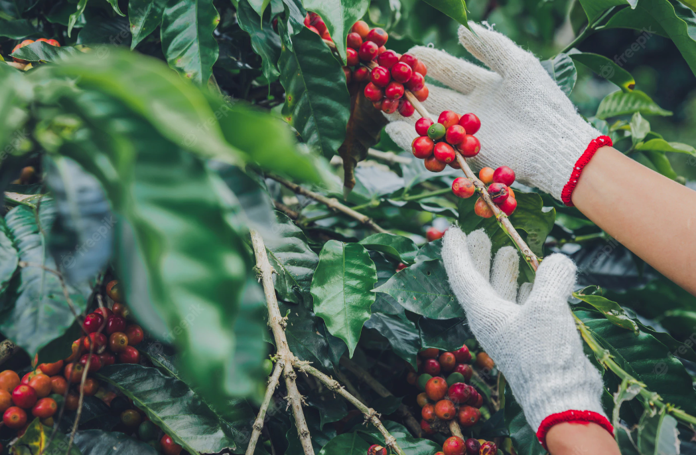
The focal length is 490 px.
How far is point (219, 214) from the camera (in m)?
0.22
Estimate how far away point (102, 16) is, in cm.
54.6
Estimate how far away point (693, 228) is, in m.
0.46
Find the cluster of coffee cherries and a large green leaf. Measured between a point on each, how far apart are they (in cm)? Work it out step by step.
Cluster of coffee cherries: at (448, 388), depth ≈ 51.7 cm
Large green leaf: at (314, 91), depth ≈ 51.3 cm
Offset in the image plane ≈ 33.9 cm
Depth offset = 51.7 − 51.3 = 0.4 cm
Distance = √(offset in the image plane² + depth offset²) = √(33.9² + 0.4²) = 33.9 cm
